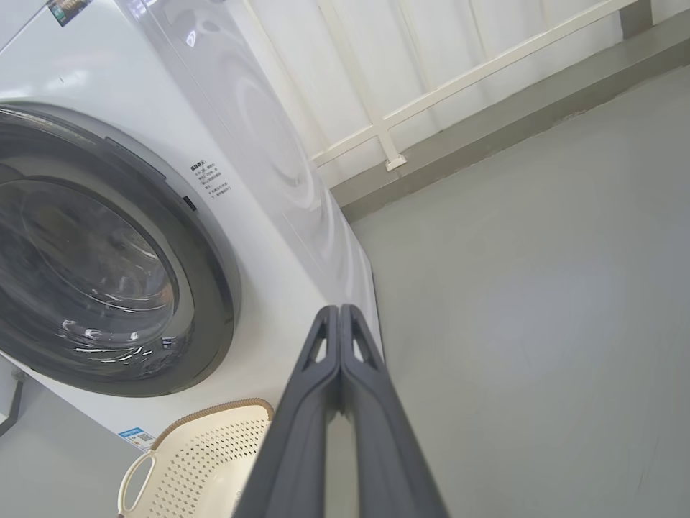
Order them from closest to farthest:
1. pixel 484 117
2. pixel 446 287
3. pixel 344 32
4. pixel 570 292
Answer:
pixel 570 292 → pixel 446 287 → pixel 344 32 → pixel 484 117

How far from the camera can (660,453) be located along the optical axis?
1.242 feet

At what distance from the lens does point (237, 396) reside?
61.8cm

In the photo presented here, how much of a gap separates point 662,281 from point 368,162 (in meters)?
0.849

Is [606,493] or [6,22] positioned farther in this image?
[606,493]

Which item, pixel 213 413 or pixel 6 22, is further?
pixel 213 413

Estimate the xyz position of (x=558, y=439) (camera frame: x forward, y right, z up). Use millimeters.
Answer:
(438, 262, -220)

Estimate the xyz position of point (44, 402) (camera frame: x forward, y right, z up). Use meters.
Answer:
(1.280, -1.159, -0.557)

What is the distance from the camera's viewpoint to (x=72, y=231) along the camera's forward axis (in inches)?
18.10

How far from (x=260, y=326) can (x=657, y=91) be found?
114.7 centimetres

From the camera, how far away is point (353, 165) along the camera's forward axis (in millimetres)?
1185

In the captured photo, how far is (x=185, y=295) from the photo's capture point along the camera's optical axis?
0.457 metres

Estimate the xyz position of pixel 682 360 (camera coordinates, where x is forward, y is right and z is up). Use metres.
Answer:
(0.435, 0.413, -0.125)

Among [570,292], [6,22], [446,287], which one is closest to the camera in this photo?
[6,22]

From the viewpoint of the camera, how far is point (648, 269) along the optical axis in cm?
55.2

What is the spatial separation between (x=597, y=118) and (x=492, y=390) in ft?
2.801

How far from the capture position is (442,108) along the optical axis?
113.5 centimetres

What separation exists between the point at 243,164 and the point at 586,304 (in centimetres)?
54.9

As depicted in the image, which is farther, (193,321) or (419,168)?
(419,168)

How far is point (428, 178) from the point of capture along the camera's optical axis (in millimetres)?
1126

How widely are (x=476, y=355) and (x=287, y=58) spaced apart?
923 mm

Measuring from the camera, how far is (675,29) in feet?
3.210

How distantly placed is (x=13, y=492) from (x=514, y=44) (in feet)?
6.482
